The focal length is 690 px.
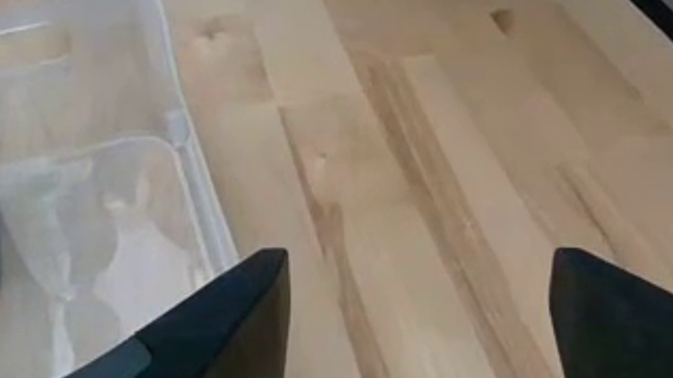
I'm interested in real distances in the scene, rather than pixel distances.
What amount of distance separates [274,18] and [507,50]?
14.1cm

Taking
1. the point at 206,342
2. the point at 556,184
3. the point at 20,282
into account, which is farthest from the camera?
the point at 556,184

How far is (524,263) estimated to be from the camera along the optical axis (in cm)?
29.0

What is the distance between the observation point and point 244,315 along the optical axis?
8.1 cm

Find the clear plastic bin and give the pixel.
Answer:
(146,99)

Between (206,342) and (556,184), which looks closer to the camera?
(206,342)

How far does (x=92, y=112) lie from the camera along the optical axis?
0.367 meters

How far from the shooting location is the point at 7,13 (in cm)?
43.6

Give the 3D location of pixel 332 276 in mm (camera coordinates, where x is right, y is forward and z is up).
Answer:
(-2, 289, -36)

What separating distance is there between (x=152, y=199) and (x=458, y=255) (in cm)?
14.1

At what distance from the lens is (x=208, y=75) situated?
384 millimetres

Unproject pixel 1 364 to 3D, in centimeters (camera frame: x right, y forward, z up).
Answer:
(-12.7, 26.6, -6.6)

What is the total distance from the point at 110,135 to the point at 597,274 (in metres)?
0.302

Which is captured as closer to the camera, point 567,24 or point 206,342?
point 206,342

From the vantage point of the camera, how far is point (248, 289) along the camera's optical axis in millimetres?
89

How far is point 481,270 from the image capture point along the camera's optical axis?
28.8 centimetres

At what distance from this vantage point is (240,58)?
39.5 cm

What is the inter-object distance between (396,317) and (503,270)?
0.051 metres
